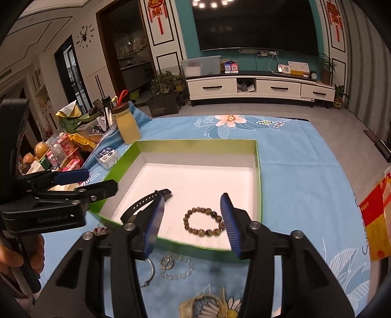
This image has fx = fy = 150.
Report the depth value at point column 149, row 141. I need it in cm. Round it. 34 cm
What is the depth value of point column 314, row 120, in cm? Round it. 124 cm
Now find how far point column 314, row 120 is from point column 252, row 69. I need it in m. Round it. 1.03 m
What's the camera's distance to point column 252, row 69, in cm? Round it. 166 cm
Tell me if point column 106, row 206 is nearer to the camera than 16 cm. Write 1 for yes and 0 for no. 0
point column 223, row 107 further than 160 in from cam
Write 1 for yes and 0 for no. 0
